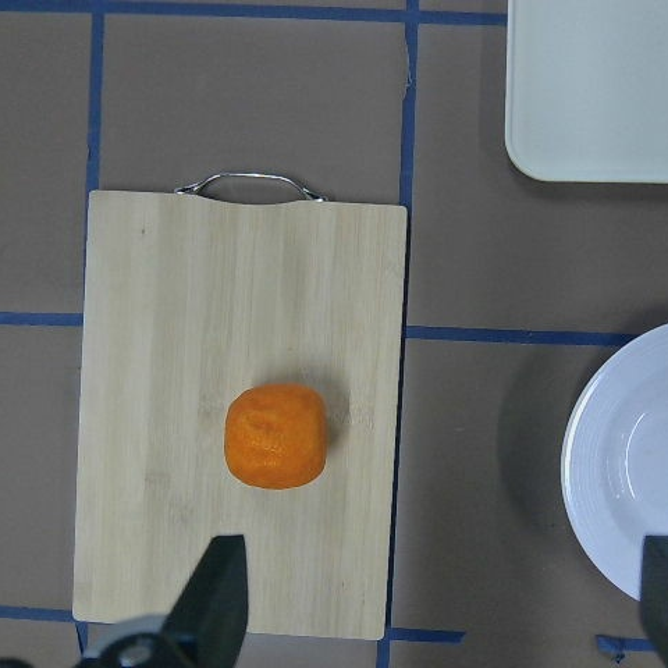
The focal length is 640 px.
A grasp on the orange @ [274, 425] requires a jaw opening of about 0.07 meters.
